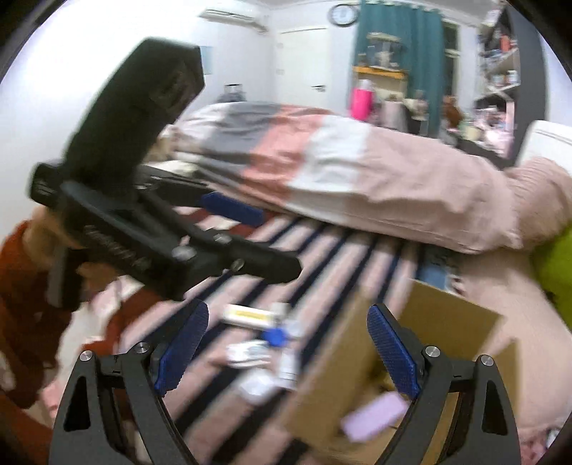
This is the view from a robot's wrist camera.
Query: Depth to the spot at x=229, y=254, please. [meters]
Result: About 0.093 m.
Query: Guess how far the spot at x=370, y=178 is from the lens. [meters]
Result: About 0.484 m.
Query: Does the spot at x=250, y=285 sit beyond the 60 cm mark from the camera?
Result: No.
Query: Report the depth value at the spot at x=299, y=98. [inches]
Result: About 110.4 in.
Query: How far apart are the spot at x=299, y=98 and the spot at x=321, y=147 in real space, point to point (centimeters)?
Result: About 296.1 cm.
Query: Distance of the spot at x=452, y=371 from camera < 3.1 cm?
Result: No.
